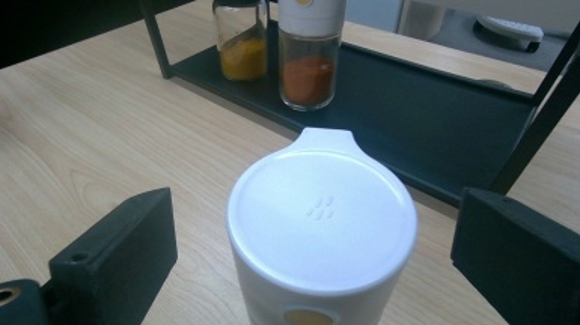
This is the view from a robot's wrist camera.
The width across the lid at <323, 218> works out to 0.074 m.
